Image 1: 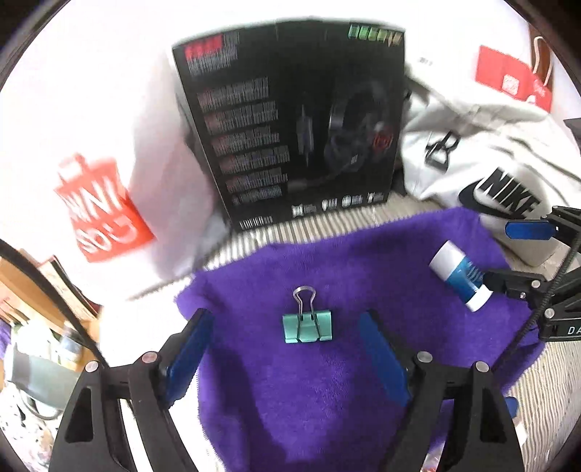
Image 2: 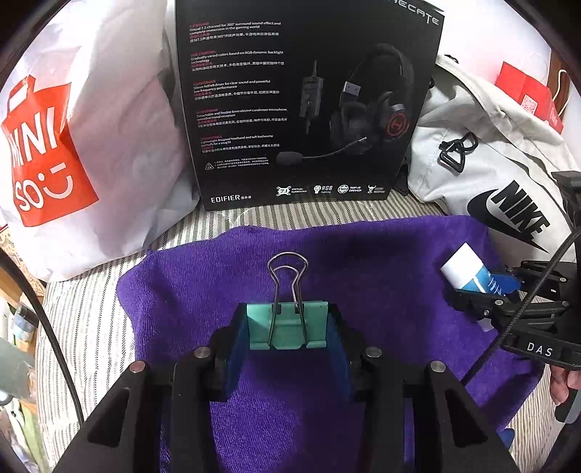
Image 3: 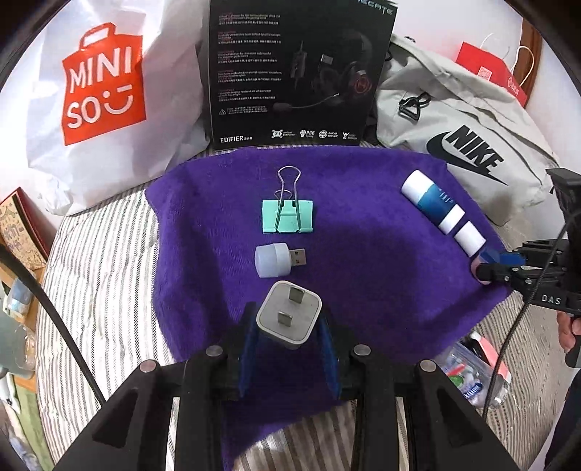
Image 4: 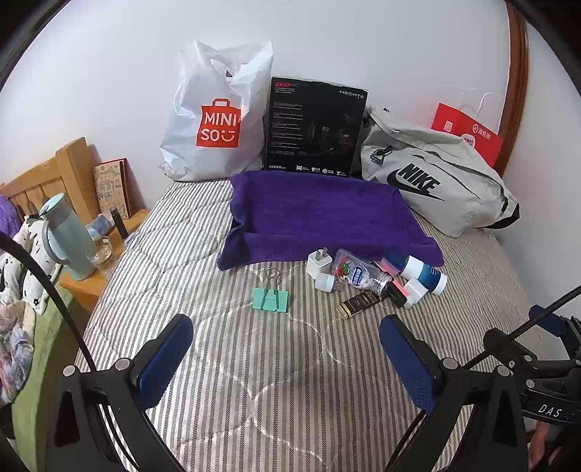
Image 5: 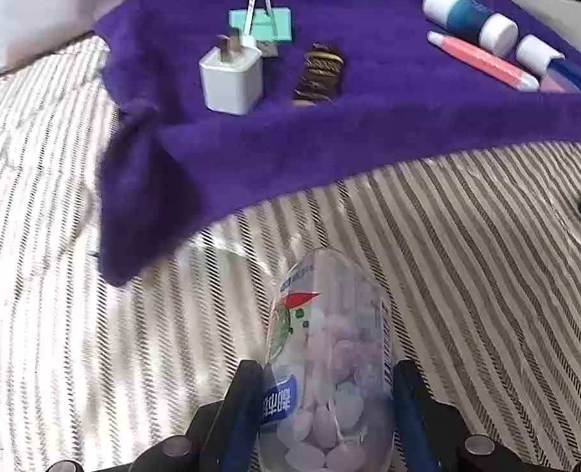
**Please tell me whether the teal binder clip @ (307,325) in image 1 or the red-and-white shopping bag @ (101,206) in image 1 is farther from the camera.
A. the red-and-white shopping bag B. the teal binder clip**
B.

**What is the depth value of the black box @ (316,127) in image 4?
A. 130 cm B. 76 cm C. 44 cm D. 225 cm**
C.

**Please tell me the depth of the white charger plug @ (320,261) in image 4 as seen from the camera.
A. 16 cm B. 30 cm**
B.

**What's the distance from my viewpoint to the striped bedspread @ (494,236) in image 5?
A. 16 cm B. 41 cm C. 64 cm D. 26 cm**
A.

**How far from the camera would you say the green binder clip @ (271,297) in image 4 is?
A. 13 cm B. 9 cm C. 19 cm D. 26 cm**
D.

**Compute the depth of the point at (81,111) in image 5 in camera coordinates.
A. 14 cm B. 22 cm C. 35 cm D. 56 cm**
B.

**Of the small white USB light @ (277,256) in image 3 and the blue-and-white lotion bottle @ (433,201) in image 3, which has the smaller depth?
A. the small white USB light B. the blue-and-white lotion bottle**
A.

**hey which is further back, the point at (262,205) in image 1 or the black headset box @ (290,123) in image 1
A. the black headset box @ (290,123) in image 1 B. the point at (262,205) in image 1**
B.

